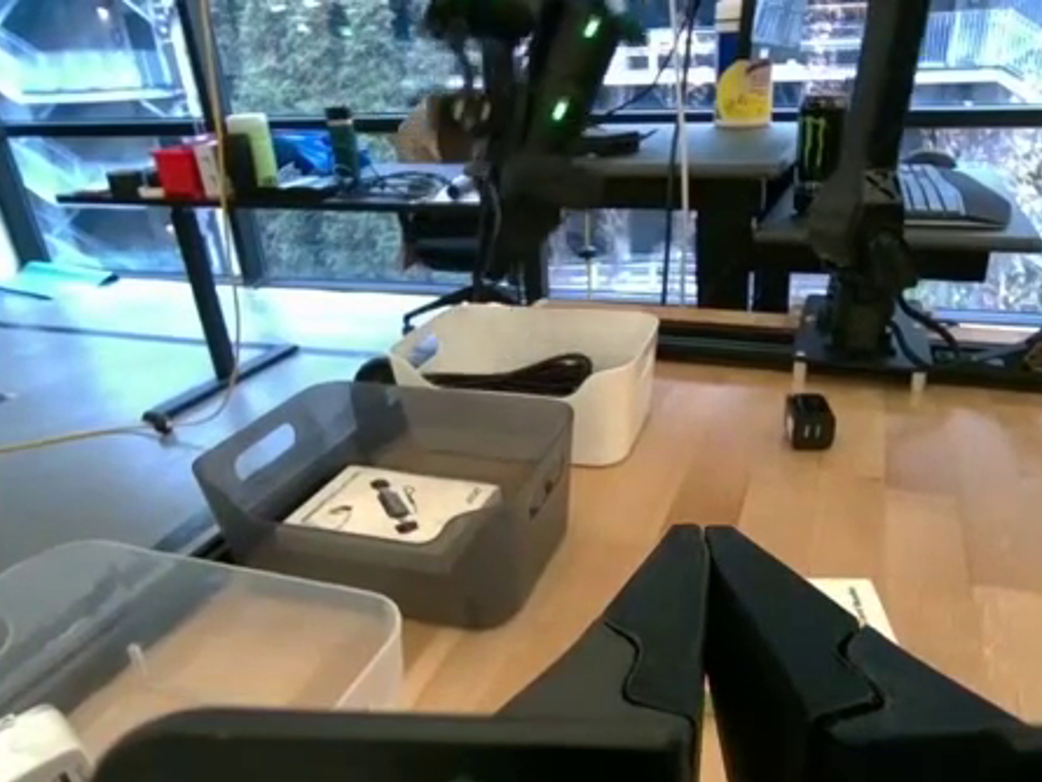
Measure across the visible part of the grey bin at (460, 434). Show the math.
Physical size ~ 20.5 cm
Edges: (202, 490), (564, 515)
Apparent size = sqrt((564 - 202)**2 + (515 - 490)**2) = 363 px
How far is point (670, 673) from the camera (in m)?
0.064
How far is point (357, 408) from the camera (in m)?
0.547
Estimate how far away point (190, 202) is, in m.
2.344
